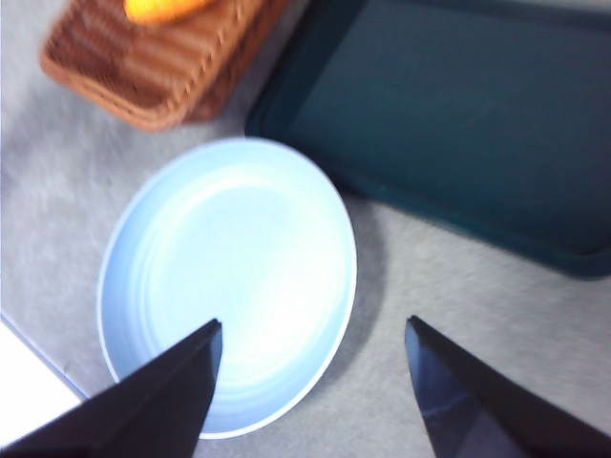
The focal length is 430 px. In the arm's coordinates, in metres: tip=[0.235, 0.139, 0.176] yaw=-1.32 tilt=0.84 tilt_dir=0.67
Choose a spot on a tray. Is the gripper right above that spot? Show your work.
Tray: pixel (458, 114)
Where the gripper would land: (417, 365)
Offset right in the image ≈ 0.041 m
Offset up in the image ≈ 0.153 m
Image right, in the arm's axes = (cos(yaw), sin(yaw)) = (cos(-1.32), sin(-1.32)) = (0.248, -0.969)
Image up, in the arm's axes = (-sin(yaw), cos(yaw)) = (0.969, 0.248)
Move = offset right · image right + offset up · image up = 0.041 · (0.248, -0.969) + 0.153 · (0.969, 0.248) = (0.158, -0.002) m
Target = tip + move = (0.235, 0.139) + (0.158, -0.002) = (0.393, 0.137) m
Length of the move = √(0.158² + (-0.002)²) = 0.158 m
Lined up (within 0.02 m)? 0.158 ≥ 0.02, so no
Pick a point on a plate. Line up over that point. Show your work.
Plate: pixel (230, 281)
Where the gripper would land: (417, 365)
Offset right in the image ≈ -0.126 m
Offset up in the image ≈ 0.059 m
Image right, in the arm's axes = (cos(yaw), sin(yaw)) = (cos(-1.32), sin(-1.32)) = (0.248, -0.969)
Image up, in the arm's axes = (-sin(yaw), cos(yaw)) = (0.969, 0.248)
Move = offset right · image right + offset up · image up = -0.126 · (0.248, -0.969) + 0.059 · (0.969, 0.248) = (0.026, 0.137) m
Target = tip + move = (0.235, 0.139) + (0.026, 0.137) = (0.261, 0.276) m
Length of the move = √(0.026² + 0.137²) = 0.139 m
Lined up already (within 0.02 m)? 0.139 ≥ 0.02, so no
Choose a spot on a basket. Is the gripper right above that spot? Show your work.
Basket: pixel (158, 57)
Where the gripper would land: (417, 365)
Offset right in the image ≈ -0.204 m
Offset up in the image ≈ 0.267 m
Image right, in the arm's axes = (cos(yaw), sin(yaw)) = (cos(-1.32), sin(-1.32)) = (0.248, -0.969)
Image up, in the arm's axes = (-sin(yaw), cos(yaw)) = (0.969, 0.248)
Move = offset right · image right + offset up · image up = -0.204 · (0.248, -0.969) + 0.267 · (0.969, 0.248) = (0.208, 0.264) m
Target = tip + move = (0.235, 0.139) + (0.208, 0.264) = (0.443, 0.403) m
Length of the move = √(0.208² + 0.264²) = 0.336 m
Lined up (within 0.02 m)? 0.336 ≥ 0.02, so no
